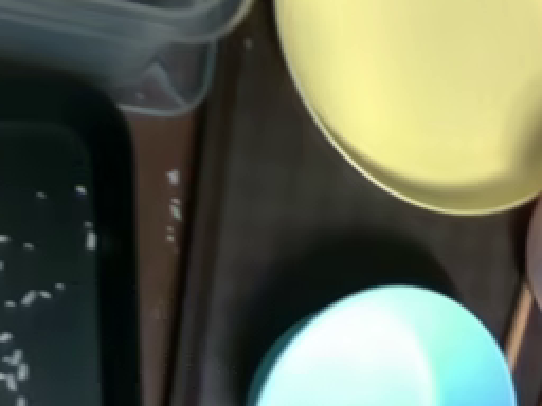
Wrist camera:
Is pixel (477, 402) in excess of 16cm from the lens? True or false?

True

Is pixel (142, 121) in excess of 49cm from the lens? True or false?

False

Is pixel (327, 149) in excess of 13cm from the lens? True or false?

True

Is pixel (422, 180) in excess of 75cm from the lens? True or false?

False

